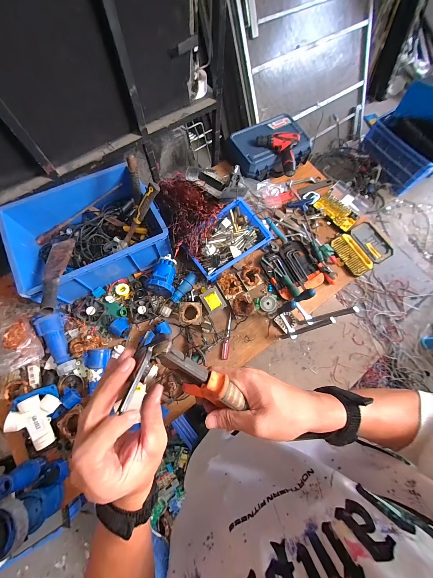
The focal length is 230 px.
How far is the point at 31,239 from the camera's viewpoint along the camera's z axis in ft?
2.839

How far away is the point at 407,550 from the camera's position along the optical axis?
17.9 cm

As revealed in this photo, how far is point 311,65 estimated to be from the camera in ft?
5.699

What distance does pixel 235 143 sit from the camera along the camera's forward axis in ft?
3.389

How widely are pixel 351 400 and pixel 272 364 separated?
4.283 ft

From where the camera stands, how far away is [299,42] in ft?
5.293

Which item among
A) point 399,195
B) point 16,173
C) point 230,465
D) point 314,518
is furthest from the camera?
point 399,195

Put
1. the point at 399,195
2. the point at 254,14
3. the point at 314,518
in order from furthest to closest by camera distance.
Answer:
1. the point at 399,195
2. the point at 254,14
3. the point at 314,518

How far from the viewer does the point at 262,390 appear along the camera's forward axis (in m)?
0.240

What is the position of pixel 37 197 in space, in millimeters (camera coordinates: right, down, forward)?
(-628, -322, 794)

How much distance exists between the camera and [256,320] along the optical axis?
88.0 centimetres

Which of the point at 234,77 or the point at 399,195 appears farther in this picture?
the point at 399,195

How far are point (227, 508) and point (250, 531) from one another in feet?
0.193

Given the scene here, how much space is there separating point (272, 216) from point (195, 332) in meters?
0.590

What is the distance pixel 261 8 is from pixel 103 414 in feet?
6.993

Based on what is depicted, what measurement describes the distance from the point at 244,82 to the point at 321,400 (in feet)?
6.436

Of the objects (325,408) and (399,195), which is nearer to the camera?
(325,408)

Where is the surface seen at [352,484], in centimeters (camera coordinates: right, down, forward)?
(14.9, 21.4, 24.8)

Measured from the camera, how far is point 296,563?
208mm

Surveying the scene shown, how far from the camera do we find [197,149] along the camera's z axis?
1.439 metres

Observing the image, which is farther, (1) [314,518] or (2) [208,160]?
(2) [208,160]

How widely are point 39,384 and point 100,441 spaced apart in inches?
30.80

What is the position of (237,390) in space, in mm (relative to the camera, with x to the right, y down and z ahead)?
(23, 109, 245)
